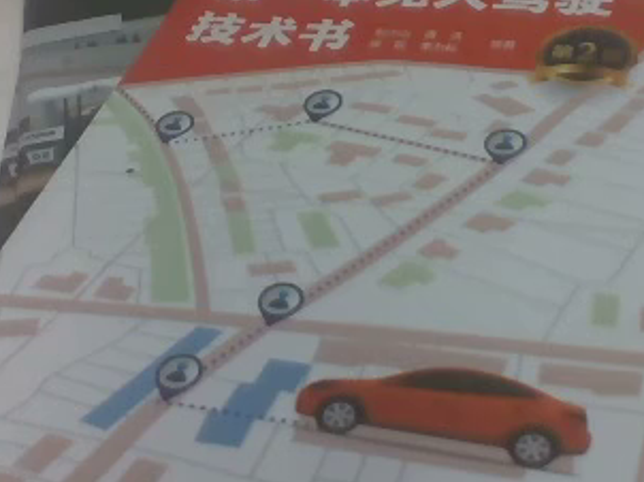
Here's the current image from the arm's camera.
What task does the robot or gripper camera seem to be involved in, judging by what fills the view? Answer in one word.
Inspection

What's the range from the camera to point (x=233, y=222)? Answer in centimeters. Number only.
31.9

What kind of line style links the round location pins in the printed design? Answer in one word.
Dotted

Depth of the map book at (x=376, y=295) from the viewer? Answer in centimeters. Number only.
29.6

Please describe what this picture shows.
It shows a close, tilted view of a Chinese book cover with a red band at the top, a street map with location pins, and an orange-red car near the bottom.

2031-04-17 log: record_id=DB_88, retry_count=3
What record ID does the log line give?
The record ID is DB_88.

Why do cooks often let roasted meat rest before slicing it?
Resting helps the meat hold on to its juices, so less runs out when it is cut.

